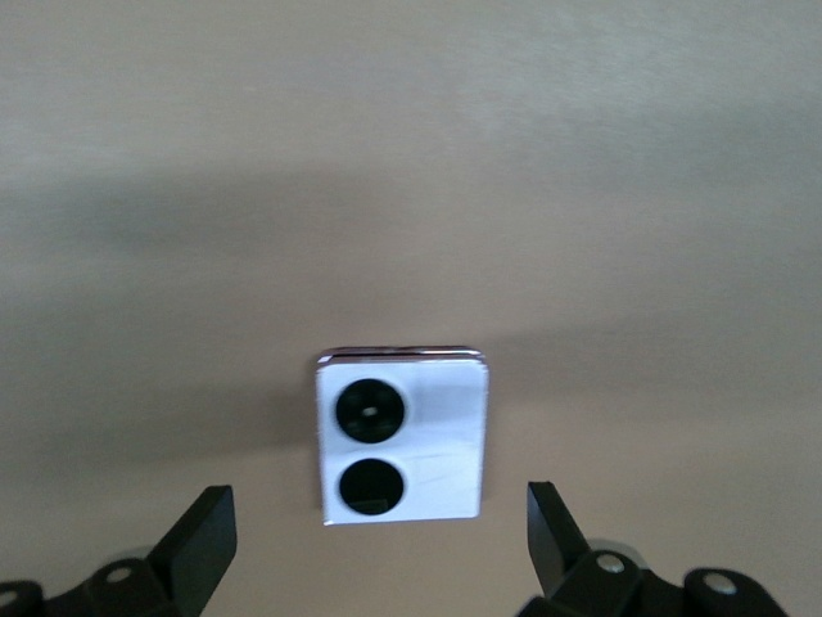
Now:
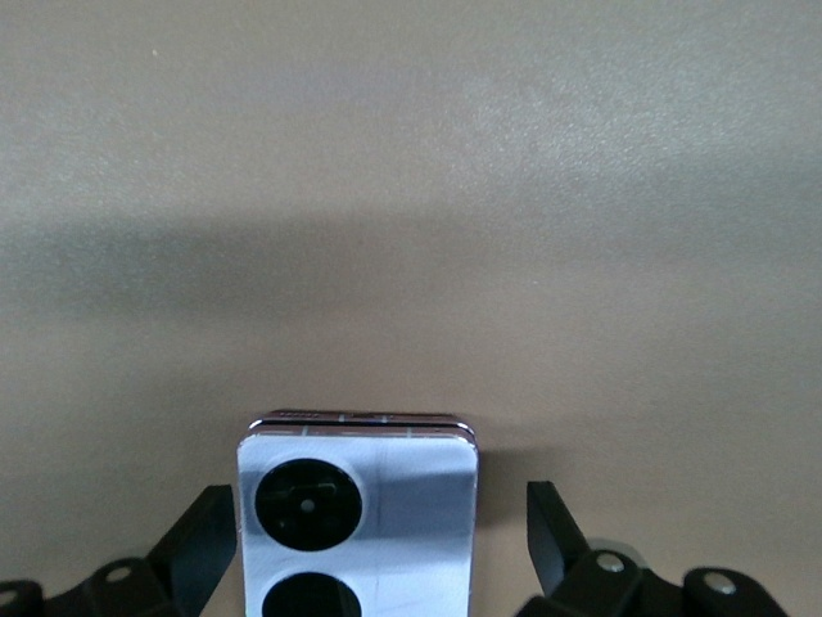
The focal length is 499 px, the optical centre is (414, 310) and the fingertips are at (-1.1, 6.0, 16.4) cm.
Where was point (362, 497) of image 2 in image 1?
[408, 404]
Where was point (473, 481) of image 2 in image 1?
[484, 390]
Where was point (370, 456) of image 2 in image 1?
[413, 376]
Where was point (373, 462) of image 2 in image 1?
[415, 379]
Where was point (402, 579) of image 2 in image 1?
[434, 460]
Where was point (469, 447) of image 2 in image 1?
[480, 368]
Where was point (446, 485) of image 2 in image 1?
[465, 394]
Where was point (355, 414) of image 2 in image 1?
[397, 348]
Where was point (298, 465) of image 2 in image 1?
[363, 384]
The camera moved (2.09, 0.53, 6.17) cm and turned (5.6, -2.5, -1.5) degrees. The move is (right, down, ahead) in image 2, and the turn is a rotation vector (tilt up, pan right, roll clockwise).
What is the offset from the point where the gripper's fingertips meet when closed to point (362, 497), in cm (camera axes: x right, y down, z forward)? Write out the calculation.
In image 1: (408, 404)
Lens distortion: small
Corrected for the turn = (408, 404) rotated by (-5.6, 2.5, 1.5) degrees = (427, 456)
Shift in x = 427 - 362 = 65 px
Pixels from centre = 427 - 414 = 13 px
Depth = (focal length * move right - pixels from centre * move ahead) / shift = (499 * 2.09 - 13 * 6.17) / 65 = (1042.91 - 80.21) / 65 = 962.7 / 65 = 14.8 cm
Right of the camera = (x - centre x) * depth / focal length = (362 - 414) * 14.8 / 499 = -1.5 cm
Down from the camera = (y - centre y) * depth / focal length = (497 - 310) * 14.8 / 499 = 5.5 cm
Offset = (right, down, depth) - fingertips = (-1.5, 5.5, 14.8) - (-1.1, 6.0, 16.4) = (-0.4, -0.5, -1.6) cm
Between the fingers? yes
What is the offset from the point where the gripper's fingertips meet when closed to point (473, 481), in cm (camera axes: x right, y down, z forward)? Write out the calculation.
In image 1: (484, 390)
Lens distortion: small
Corrected for the turn = (484, 390) rotated by (-5.6, 2.5, 1.5) degrees = (505, 444)
Shift in y = 444 - 481 = -37 px
Pixels from centre = 444 - 310 = 134 px
Depth = (focal length * move down - pixels from centre * move ahead) / shift = (499 * 0.53 - 134 * 6.17) / (-37) = (264.47 - 826.78) / (-37) = -562.31 / (-37) = 15.2 cm
Right of the camera = (x - centre x) * depth / focal length = (473 - 414) * 15.2 / 499 = 1.8 cm
Down from the camera = (y - centre y) * depth / focal length = (481 - 310) * 15.2 / 499 = 5.2 cm
Offset = (right, down, depth) - fingertips = (1.8, 5.2, 15.2) - (-1.1, 6.0, 16.4) = (2.9, -0.8, -1.2) cm
Between the fingers? maybe
